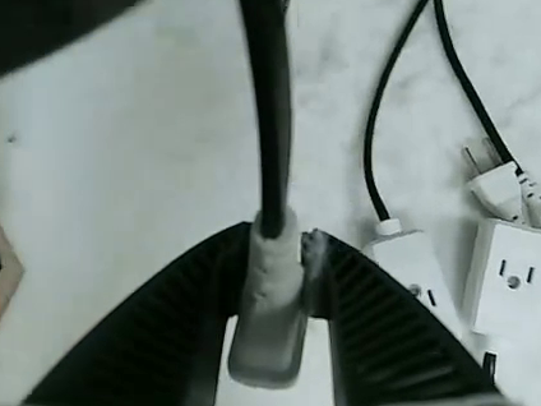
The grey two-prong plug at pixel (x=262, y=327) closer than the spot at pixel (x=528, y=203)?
yes
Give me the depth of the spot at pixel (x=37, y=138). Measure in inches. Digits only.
10.7
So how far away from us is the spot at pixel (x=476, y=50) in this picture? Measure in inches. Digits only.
11.5
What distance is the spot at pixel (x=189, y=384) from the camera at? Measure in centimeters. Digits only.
8.9
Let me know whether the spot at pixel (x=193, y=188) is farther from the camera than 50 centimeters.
no
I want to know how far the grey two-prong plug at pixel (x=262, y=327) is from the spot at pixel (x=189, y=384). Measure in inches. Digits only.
1.2
